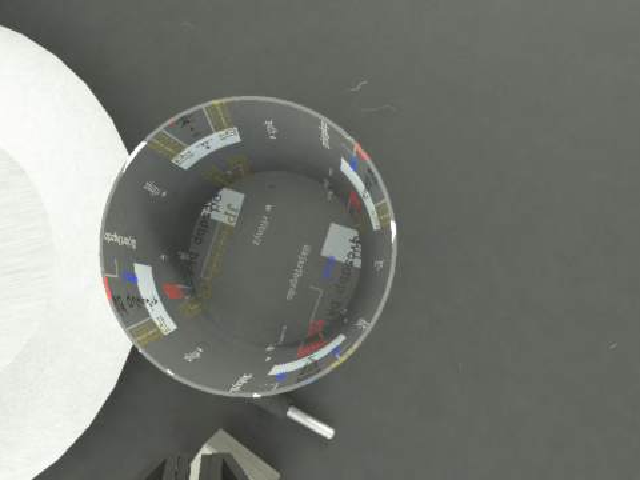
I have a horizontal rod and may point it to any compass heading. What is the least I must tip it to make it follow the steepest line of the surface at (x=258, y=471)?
90°

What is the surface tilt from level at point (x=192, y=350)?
83°

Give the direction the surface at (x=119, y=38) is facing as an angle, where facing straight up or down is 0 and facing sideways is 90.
0°

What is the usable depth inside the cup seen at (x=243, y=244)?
64 mm

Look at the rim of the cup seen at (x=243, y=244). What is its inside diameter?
78 mm

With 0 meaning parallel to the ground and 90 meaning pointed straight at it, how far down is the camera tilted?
84°

